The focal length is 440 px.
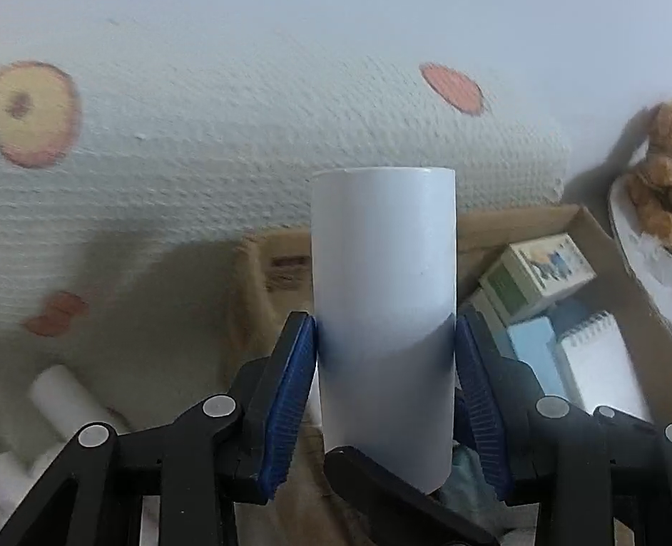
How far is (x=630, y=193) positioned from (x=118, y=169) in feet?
2.654

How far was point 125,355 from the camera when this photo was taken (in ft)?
1.083

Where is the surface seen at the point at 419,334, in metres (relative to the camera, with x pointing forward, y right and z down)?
(0.111, 0.021, 0.016)

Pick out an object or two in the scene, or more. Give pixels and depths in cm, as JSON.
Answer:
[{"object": "white cylinder", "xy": [383, 308], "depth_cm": 10.9}, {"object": "teddy bear", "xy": [669, 165], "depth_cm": 57.8}]

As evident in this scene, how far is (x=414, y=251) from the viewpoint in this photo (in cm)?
10.7

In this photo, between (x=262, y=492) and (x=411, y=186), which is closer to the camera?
(x=262, y=492)

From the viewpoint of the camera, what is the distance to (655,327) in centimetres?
29.4

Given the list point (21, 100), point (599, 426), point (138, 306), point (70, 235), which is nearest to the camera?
point (599, 426)

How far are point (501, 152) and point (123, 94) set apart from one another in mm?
254

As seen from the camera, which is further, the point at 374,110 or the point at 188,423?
the point at 374,110

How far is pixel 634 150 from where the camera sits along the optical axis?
684mm

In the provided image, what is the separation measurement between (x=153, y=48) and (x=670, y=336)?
1.378 feet

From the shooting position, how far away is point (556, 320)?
1.035 ft

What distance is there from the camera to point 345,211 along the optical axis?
0.109 m

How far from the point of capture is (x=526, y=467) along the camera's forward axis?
0.229ft

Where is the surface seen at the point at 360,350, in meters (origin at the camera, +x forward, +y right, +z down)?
(0.113, 0.006, 0.020)

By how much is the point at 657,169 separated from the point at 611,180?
0.138 metres

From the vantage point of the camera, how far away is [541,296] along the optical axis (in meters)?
0.298
